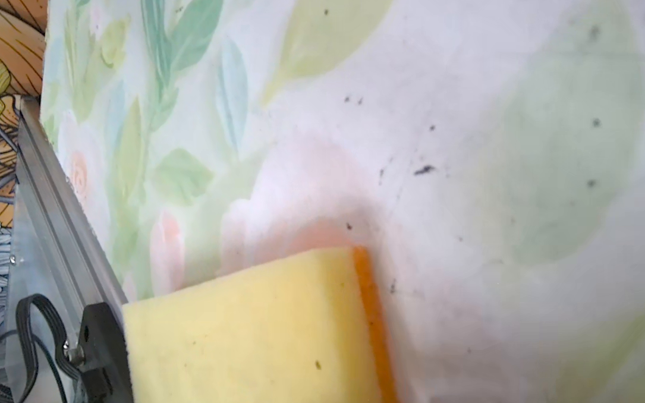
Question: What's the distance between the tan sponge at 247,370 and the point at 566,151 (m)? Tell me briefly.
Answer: Somewhere around 0.089 meters.

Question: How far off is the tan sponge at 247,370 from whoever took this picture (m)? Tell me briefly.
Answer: Estimated at 0.106 meters.

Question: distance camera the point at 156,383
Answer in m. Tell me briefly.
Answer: Approximately 0.144 meters.

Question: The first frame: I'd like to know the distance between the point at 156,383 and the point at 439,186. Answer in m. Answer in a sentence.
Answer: It's about 0.120 meters.

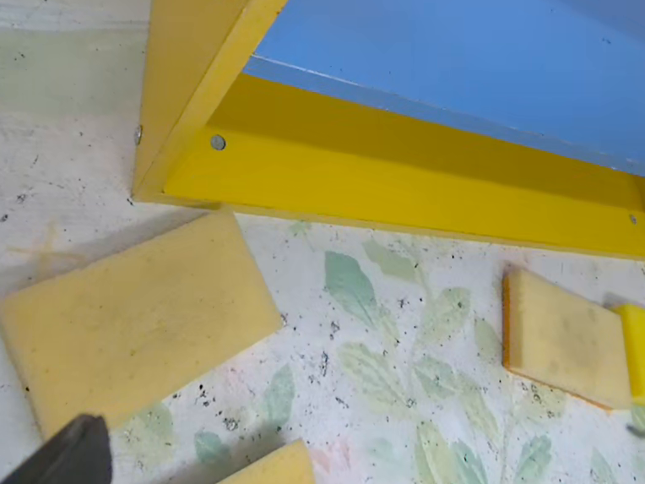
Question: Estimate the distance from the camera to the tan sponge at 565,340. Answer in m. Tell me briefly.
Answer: Estimated at 0.433 meters.

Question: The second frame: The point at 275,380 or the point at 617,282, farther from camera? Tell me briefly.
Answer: Farther: the point at 617,282

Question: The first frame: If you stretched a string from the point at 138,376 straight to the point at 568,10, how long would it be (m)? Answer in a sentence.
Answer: That's roughly 0.170 meters.

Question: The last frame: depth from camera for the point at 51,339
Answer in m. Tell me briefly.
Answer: Estimated at 0.276 meters.

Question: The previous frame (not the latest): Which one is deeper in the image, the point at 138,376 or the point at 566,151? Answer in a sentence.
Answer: The point at 138,376 is further.

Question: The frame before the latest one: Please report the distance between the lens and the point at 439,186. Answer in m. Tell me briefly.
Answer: About 0.087 meters from the camera.

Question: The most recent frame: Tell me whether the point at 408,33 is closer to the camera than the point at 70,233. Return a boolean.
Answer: True

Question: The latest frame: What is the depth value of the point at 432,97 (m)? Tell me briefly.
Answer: Looks like 0.259 meters.

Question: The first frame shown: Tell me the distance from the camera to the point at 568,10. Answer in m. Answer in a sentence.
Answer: It's about 0.069 meters away.

